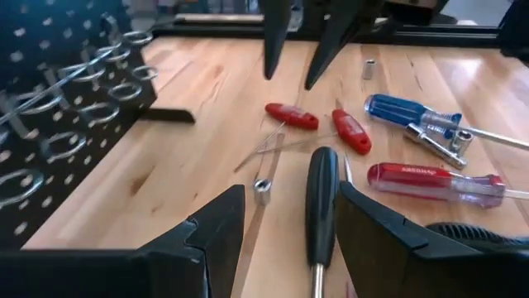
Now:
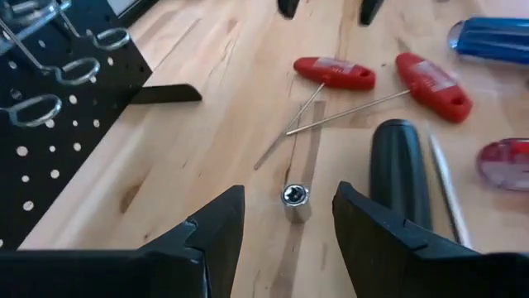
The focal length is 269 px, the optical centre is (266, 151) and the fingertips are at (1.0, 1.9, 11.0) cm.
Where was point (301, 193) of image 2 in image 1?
[265, 185]
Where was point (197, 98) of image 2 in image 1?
[192, 121]
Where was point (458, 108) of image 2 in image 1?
[364, 145]
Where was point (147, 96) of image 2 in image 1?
[153, 115]
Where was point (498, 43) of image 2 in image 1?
[392, 112]
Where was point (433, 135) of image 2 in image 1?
[346, 159]
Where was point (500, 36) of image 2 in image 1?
[393, 108]
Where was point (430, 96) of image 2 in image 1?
[348, 137]
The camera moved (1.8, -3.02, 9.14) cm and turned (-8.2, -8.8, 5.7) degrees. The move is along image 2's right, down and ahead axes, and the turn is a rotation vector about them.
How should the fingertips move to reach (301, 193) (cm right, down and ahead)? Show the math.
In image 1: (265, 185)
Lens distortion: small
Corrected for the turn = (265, 185) rotated by (8.2, 8.8, -5.7) degrees = (308, 144)
Disparity in y = 144 - 193 = -49 px
Pixels from centre = 144 - 151 = -7 px
Depth = (focal length × move down - pixels from centre × move ahead) / disparity = (269 × (-3.02) - (-7) × 9.14) / (-49) = (-812.38 - (-63.98)) / (-49) = -748.4 / (-49) = 15.3 cm
Right of the camera = (x - centre x) × depth / focal length = (301 - 266) × 15.3 / 269 = 2.0 cm
Down from the camera = (y - centre y) × depth / focal length = (193 - 151) × 15.3 / 269 = 2.4 cm
Offset = (right, down, depth) - fingertips = (2.0, 2.4, 15.3) - (1.0, 1.9, 11.0) = (1.0, 0.5, 4.3) cm
Would closing now pinch that exact spot? no
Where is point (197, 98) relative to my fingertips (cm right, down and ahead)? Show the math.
In image 1: (192, 121)
Lens distortion: small
Corrected for the turn = (192, 121) rotated by (8.2, 8.8, -5.7) degrees = (229, 88)
Disparity in x = 229 - 197 = 32 px
Pixels from centre = 229 - 266 = -37 px
Depth = (focal length × move right - pixels from centre × move ahead) / disparity = (269 × 1.8 - (-37) × 9.14) / 32 = (484.2 - (-338.18)) / 32 = 822.38 / 32 = 25.7 cm
Right of the camera = (x - centre x) × depth / focal length = (197 - 266) × 25.7 / 269 = -6.6 cm
Down from the camera = (y - centre y) × depth / focal length = (98 - 151) × 25.7 / 269 = -5.1 cm
Offset = (right, down, depth) - fingertips = (-6.6, -5.1, 25.7) - (1.0, 1.9, 11.0) = (-7.6, -7.0, 14.7) cm
Would closing now pinch that exact spot? no
